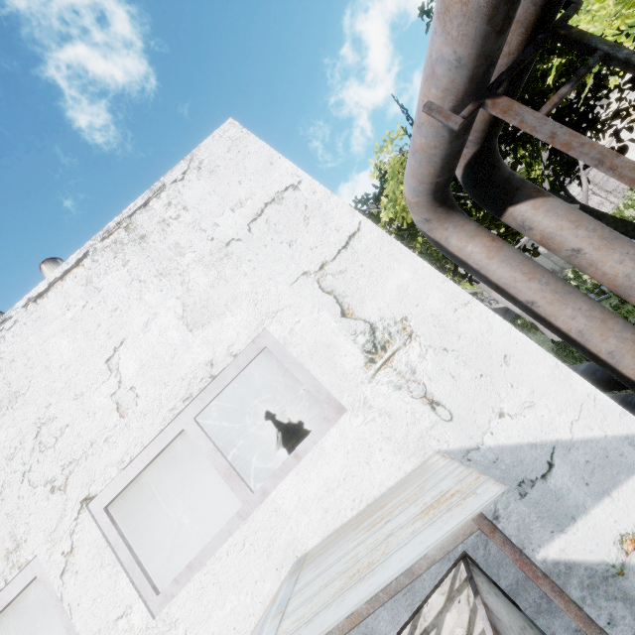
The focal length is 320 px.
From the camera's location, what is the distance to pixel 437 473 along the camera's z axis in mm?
2504

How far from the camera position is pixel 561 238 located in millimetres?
4145

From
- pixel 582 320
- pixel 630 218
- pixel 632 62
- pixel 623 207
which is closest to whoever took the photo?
pixel 632 62

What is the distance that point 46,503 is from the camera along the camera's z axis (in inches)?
137

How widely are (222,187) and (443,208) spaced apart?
2.99 metres

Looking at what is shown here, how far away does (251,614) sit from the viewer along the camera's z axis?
2.94 metres

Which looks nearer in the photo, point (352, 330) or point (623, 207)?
point (352, 330)

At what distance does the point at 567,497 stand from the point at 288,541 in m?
2.61

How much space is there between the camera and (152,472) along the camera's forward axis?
9.49 m

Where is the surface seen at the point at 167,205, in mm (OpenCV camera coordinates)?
(-2105, -1563, 4445)

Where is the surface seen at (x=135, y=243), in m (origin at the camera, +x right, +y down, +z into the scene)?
(-2.48, -1.01, 4.33)

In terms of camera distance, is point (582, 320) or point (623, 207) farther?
point (623, 207)

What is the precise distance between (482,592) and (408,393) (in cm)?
162

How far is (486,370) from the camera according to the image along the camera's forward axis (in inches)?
129

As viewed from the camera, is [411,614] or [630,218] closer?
[411,614]

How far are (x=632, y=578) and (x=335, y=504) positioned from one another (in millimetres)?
2530

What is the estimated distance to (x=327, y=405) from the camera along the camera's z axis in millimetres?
3424

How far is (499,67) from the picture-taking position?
3172mm

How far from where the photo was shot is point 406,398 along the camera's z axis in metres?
3.31

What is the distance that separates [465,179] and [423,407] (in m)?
3.31

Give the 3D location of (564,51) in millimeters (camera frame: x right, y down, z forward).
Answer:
(4207, -4546, 5418)

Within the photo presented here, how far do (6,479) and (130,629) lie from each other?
217cm

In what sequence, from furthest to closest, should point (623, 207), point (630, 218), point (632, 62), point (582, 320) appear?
point (623, 207) > point (630, 218) > point (582, 320) > point (632, 62)
